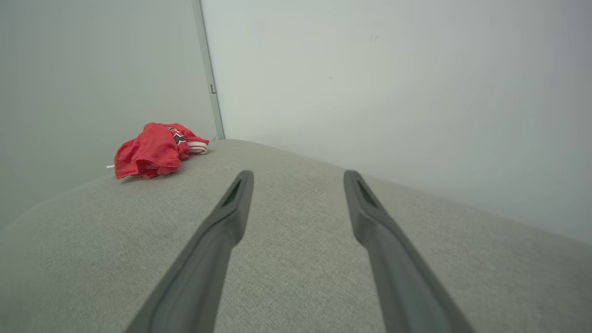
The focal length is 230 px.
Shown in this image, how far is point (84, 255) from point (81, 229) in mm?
67

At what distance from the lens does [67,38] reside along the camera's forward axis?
22.03 inches

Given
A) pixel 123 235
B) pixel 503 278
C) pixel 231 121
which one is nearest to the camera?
pixel 503 278

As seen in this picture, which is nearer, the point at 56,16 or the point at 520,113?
the point at 520,113

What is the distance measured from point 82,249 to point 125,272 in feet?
0.303

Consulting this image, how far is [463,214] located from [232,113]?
2.776 ft

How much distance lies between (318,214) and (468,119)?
37.8cm

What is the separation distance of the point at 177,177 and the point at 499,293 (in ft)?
1.595

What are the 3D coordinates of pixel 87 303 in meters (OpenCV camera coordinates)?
(-0.210, 0.141, 0.215)

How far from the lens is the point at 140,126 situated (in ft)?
2.485

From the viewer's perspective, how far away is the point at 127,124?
72.7 cm

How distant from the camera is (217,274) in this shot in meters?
0.070

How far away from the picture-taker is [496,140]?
42.1 centimetres

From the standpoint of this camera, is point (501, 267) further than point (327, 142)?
No

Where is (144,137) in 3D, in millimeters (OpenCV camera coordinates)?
(-308, -56, 455)

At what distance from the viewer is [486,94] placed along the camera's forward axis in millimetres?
409

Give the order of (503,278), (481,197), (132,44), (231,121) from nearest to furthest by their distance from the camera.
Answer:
(503,278)
(481,197)
(132,44)
(231,121)

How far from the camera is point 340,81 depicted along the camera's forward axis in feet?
1.929

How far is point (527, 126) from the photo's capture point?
0.386 metres

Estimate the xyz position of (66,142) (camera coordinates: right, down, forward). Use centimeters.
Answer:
(-65.1, -6.3, 61.4)

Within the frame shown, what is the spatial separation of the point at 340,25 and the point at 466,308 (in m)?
0.586

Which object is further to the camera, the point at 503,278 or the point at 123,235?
the point at 123,235

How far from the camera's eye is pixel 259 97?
2.634 feet
